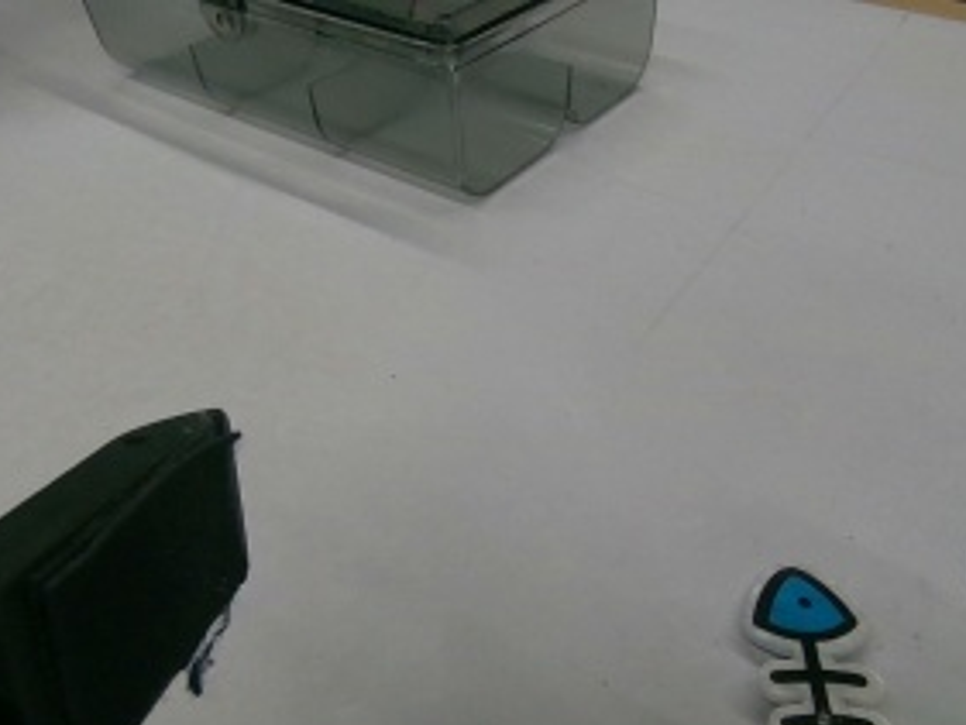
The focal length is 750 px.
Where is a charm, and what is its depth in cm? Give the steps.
Position in the image: (802, 627)
Edges: (777, 708), (882, 686)
Span in pixels = sqrt((882 - 777)^2 + (708 - 686)^2) = 107 px
Actual span: about 1.8 cm
Depth = focal length * actual span / span in pixels = 750 * 1.8 / 107 = 12.6 cm
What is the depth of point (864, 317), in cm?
19.6
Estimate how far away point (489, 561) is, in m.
0.144
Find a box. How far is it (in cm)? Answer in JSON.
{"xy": [441, 87], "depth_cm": 20.7}
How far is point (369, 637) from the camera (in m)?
0.133
